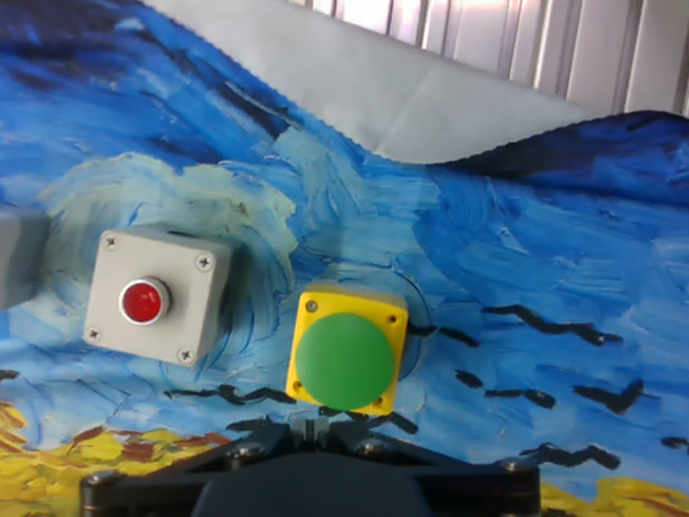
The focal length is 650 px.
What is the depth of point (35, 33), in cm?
47.0
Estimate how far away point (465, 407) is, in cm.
46.5
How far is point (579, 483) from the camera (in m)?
0.463
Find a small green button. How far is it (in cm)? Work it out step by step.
Location: (343, 358)
Edge pixels: (323, 319), (365, 404)
Size in pixels = sqrt((365 - 323)^2 + (404 - 319)^2) = 95 px
Physical size ≈ 5.6 cm
Depth = focal length * physical size / size in pixels = 650 * 5.6 / 95 = 38.3 cm
